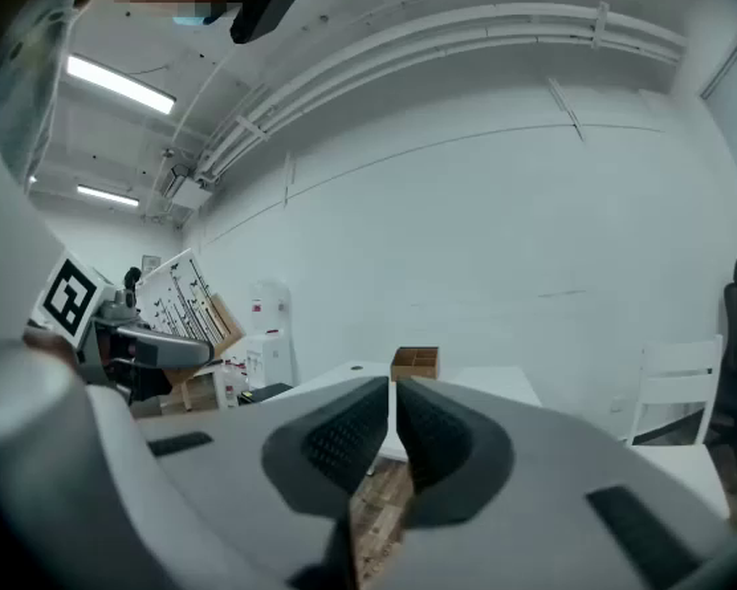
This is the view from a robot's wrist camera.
Query: Is it point (365, 310) or point (565, 222) that's farther from the camera?
Result: point (365, 310)
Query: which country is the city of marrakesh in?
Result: marrakesh is in morocco.
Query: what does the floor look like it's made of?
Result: it looks like wood or wood-look planks.
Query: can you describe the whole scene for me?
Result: it's a wide, fisheye-style view of a white-walled room, with a gripper's two dark fingers in the foreground. beyond them there's a white table with a brown divided box on it, and a white chair off to the right. on the left there's a black and white square marker, some equipment and a white water dispenser, with pipes and strip lights up above.
Query: Which one's nearer, point (404, 145) or point (522, 240)?
Result: point (522, 240)
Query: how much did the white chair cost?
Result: there's no way to tell the chair's price from the photo.
Query: Find the depth of the small brown box located at (415, 361).
Result: about 83.1 cm
Query: What distance separates point (334, 133) from the camera?
Result: about 155.8 cm
